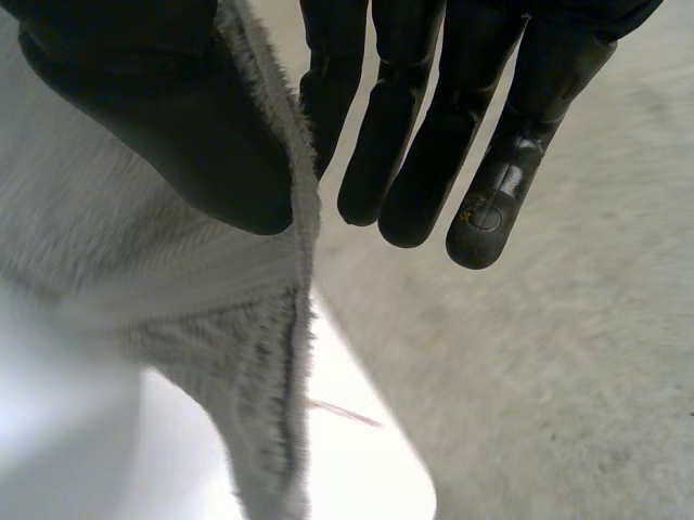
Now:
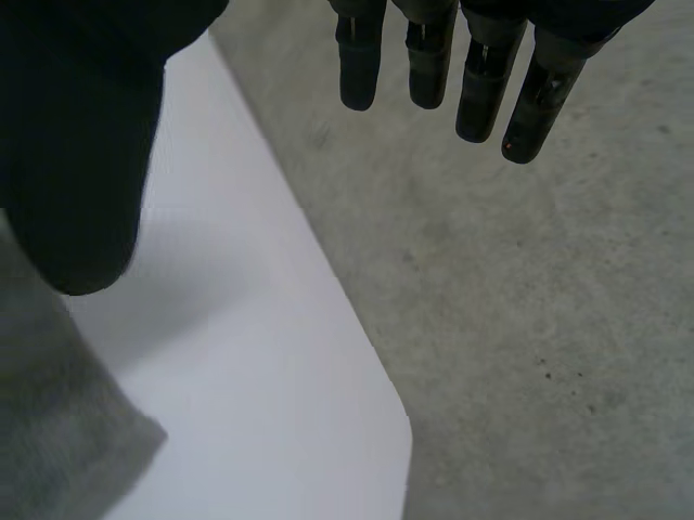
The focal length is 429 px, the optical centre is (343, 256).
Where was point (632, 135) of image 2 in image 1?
[581, 223]
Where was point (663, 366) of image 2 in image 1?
[659, 423]
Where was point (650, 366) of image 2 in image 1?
[646, 424]
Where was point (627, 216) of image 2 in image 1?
[592, 289]
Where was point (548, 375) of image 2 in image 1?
[553, 437]
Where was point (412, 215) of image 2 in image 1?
[412, 303]
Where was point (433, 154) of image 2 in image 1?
[421, 253]
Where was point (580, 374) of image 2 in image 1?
[583, 434]
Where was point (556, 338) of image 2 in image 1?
[554, 402]
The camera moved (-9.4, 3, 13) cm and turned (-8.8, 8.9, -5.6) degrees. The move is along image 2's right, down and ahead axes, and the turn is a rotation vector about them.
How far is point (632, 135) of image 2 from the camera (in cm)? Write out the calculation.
Match in image 1: (581, 223)
Lens distortion: small
With the camera's turn undone = (581, 223) rotated by (8.8, -8.9, 5.6) degrees = (509, 179)
Shift in x = 509 - 632 = -123 px
Pixels from centre = 509 - 343 = 166 px
Depth = (focal length * move right - pixels from centre * move ahead) / shift = (429 * (-9.4) - 166 * 13) / (-123) = (-4032.6 - 2158) / (-123) = -6190.6 / (-123) = 50.3 cm
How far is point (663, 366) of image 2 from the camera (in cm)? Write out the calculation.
Match in image 1: (659, 423)
Lens distortion: small
With the camera's turn undone = (659, 423) rotated by (8.8, -8.9, 5.6) degrees = (543, 362)
Shift in x = 543 - 663 = -120 px
Pixels from centre = 543 - 343 = 200 px
Depth = (focal length * move right - pixels from centre * move ahead) / shift = (429 * (-9.4) - 200 * 13) / (-120) = (-4032.6 - 2600) / (-120) = -6632.6 / (-120) = 55.3 cm
